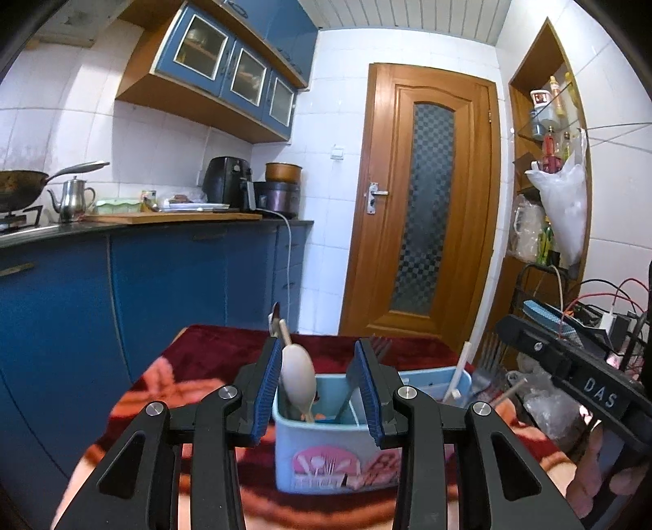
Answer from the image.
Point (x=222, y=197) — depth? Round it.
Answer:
105 centimeters
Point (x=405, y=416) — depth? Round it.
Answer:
7 centimeters
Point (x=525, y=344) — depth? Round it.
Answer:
12 centimeters
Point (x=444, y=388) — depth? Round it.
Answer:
23 centimeters
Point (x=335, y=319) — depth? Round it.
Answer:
166 centimeters
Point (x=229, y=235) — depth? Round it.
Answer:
87 centimeters
